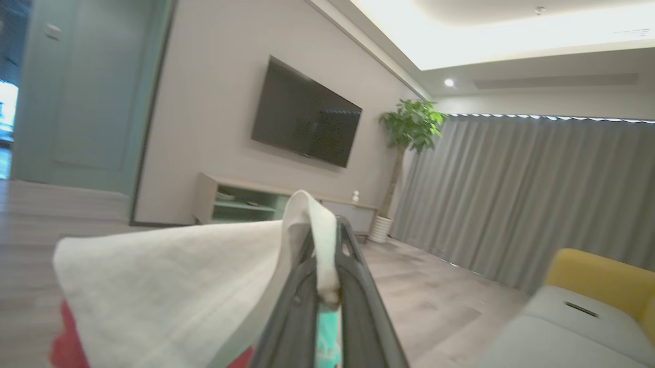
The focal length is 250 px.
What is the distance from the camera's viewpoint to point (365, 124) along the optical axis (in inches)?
122.05

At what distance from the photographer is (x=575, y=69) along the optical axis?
2.321 m

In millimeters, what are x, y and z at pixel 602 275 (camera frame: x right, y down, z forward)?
(2122, 548, 1845)

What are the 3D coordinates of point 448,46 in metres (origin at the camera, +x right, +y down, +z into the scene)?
(1.246, -1.638, 2.570)

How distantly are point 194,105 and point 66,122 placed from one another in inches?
44.38

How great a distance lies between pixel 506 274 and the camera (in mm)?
3014

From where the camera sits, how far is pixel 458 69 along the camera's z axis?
2914 millimetres

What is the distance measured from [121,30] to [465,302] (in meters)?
3.663

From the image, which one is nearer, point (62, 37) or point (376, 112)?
point (62, 37)

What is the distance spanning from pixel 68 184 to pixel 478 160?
4.463 metres

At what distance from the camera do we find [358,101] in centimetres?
294.0

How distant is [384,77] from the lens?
10.140 ft

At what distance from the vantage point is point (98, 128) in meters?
2.121

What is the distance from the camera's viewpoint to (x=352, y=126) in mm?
2910

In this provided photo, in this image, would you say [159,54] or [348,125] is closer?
[159,54]

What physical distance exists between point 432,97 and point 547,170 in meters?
1.855

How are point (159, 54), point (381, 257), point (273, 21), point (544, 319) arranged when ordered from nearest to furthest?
point (544, 319) < point (159, 54) < point (273, 21) < point (381, 257)
